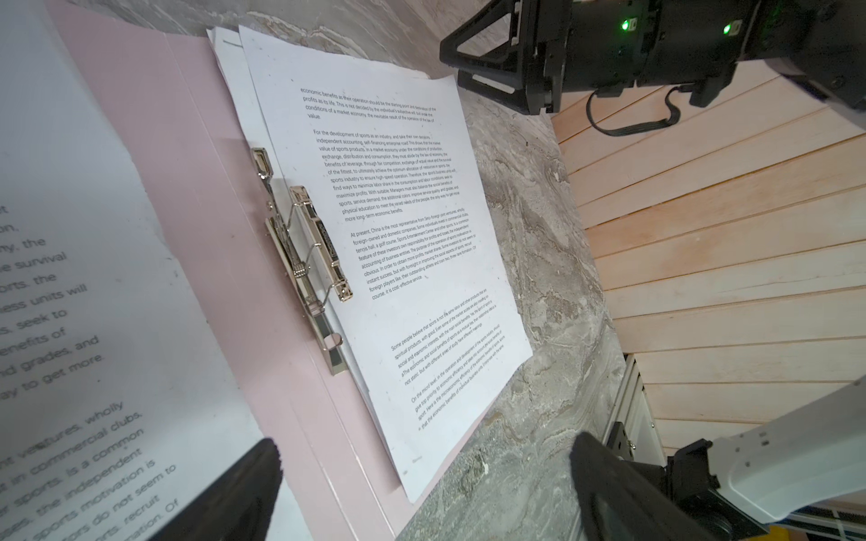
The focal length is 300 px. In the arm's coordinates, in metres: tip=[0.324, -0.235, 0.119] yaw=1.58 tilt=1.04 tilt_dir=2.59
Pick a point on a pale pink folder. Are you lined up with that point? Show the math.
Pale pink folder: at (151, 74)
Spot straight below the gripper: (294, 431)
Error right in the image ≈ -0.098 m
Error up in the image ≈ 0.162 m
Image right, in the arm's axes = (cos(yaw), sin(yaw)) = (cos(1.58), sin(1.58)) = (-0.009, 1.000)
Image up, in the arm's axes = (-sin(yaw), cos(yaw)) = (-1.000, -0.009)
Move = error right · image right + error up · image up = -0.098 · (-0.009, 1.000) + 0.162 · (-1.000, -0.009) = (-0.161, -0.099) m
New position = tip + move = (0.324, -0.235) + (-0.161, -0.099) = (0.163, -0.334) m
Length of the move = √((-0.161)² + (-0.099)²) = 0.189 m
Lined up (within 0.02 m)? 0.189 ≥ 0.02, so no
